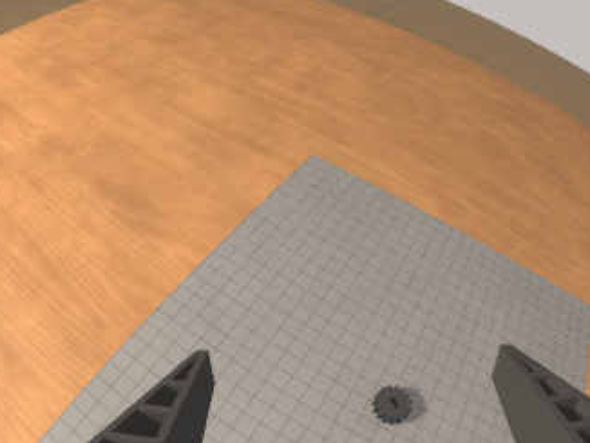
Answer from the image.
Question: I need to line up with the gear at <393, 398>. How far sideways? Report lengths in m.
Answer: Right 0.031 m

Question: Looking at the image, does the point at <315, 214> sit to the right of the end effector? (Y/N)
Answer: N

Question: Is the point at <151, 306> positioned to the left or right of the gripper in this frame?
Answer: Left

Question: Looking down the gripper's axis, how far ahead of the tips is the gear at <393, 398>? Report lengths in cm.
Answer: About 8.9 cm

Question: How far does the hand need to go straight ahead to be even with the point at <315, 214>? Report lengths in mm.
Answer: About 226 mm

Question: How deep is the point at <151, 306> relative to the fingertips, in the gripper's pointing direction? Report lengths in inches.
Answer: About 4.9 in

